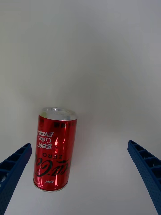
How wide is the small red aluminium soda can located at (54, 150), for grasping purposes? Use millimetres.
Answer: 49 mm
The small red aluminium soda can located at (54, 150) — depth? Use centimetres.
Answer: 16.2 cm
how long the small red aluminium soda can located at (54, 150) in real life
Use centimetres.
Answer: 11.5 cm
